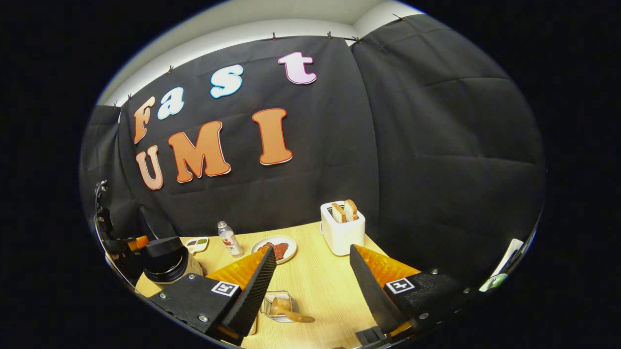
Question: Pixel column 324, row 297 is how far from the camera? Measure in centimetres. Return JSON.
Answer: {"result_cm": 30.5}

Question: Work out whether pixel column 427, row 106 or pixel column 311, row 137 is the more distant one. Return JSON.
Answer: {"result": "pixel column 311, row 137"}

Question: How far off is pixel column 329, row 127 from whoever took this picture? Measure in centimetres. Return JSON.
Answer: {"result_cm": 76.8}

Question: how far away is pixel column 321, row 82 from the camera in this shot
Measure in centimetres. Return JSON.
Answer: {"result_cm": 71.2}

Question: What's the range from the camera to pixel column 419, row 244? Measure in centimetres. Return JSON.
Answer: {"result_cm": 60.0}

